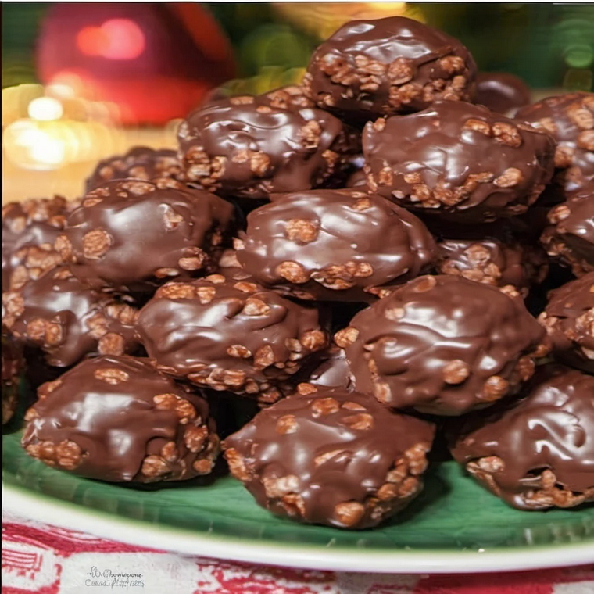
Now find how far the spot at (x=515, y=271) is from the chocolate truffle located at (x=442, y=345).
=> 0.045 m.
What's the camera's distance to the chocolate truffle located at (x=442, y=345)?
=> 0.219 m.
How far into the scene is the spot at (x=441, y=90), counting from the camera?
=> 0.258 m.
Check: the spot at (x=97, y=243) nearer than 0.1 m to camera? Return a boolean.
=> False
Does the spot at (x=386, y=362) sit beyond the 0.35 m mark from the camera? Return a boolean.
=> False
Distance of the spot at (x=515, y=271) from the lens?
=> 0.256 m.
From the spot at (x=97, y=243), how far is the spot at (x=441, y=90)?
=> 0.083 m.
